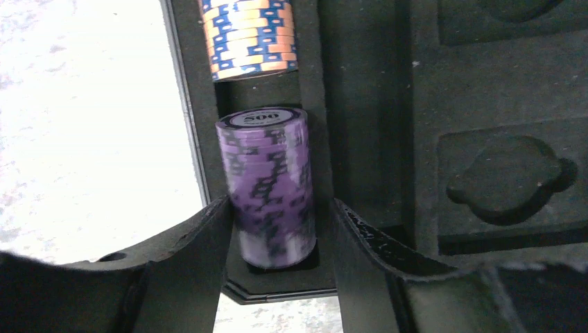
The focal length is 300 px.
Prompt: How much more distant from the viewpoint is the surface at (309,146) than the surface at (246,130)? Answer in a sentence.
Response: That's about 3 centimetres.

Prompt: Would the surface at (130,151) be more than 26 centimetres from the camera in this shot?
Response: no

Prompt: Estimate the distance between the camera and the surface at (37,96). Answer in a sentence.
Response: The depth is 19 centimetres.

